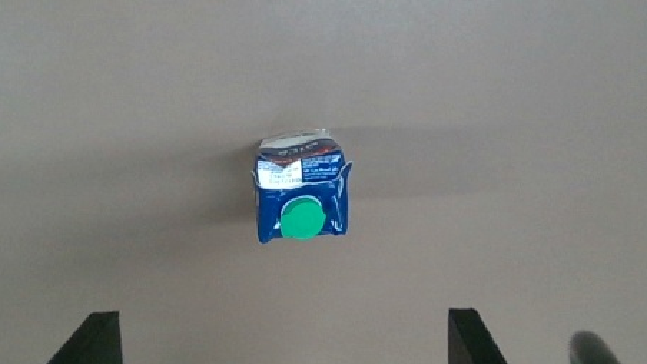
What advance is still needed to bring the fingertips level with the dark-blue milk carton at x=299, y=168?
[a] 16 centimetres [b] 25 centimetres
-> b
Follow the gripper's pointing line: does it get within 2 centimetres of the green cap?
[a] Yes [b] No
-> b
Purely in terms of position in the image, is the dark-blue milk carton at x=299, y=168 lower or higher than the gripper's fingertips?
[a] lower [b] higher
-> b
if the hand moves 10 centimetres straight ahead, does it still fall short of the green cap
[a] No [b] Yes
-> b
